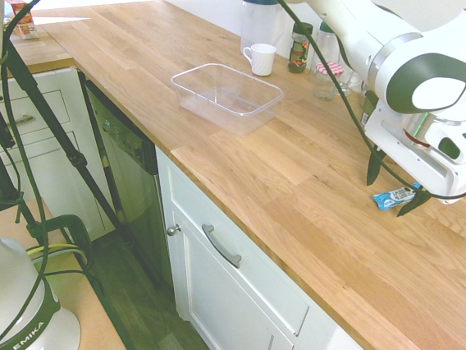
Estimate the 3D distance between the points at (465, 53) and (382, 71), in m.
0.10
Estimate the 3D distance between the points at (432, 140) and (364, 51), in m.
0.17
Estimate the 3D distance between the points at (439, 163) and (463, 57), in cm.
17.1
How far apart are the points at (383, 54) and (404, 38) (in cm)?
3.0
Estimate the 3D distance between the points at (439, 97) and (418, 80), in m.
0.04
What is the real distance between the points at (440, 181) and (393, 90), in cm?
19.4
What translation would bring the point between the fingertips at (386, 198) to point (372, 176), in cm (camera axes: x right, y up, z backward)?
-2.5, 4.3, -0.5
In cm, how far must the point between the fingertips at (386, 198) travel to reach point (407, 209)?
5.7
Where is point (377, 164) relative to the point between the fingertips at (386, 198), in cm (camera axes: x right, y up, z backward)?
-2.1, 6.6, 1.5
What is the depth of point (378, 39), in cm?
41.7
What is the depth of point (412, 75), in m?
0.37
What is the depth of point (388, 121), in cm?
55.5
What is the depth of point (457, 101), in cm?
40.2
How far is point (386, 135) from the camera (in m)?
0.56
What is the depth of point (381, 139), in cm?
57.5
